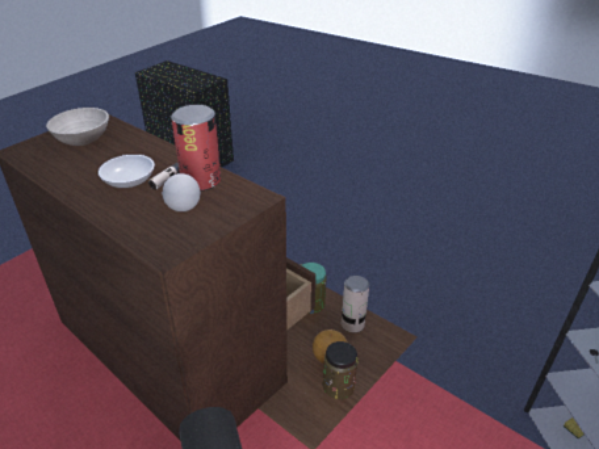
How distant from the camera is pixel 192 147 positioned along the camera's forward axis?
0.783 metres

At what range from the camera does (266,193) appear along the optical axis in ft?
2.717

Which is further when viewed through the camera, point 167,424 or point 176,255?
point 167,424

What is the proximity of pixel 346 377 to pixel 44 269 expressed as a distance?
2.248 feet

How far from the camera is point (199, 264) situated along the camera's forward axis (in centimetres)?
71.8

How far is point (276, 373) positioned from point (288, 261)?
8.86 inches

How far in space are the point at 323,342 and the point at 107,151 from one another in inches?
22.83

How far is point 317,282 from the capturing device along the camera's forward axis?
1196mm

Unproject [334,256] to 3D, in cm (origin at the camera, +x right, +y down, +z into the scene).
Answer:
(18.4, 17.9, 291.0)

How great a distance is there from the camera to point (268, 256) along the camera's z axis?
847mm

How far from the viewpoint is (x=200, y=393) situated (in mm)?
850

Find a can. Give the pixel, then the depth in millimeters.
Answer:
(197,145), 782 millimeters

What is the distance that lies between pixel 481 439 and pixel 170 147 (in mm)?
793

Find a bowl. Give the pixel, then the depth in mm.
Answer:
(78, 125), 1007 mm

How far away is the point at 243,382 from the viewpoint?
94.8 centimetres

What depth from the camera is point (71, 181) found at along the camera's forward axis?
33.79 inches

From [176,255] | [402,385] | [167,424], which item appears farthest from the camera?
[402,385]

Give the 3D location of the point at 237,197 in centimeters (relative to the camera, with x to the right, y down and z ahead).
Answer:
(-9.9, -4.2, 81.9)
